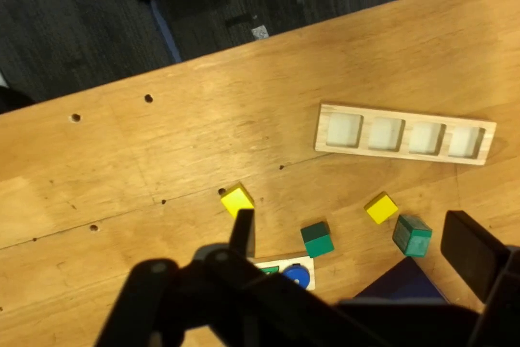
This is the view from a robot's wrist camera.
Measure the width of the green block at (x=316, y=233) from the image.
Answer:
3.1 cm
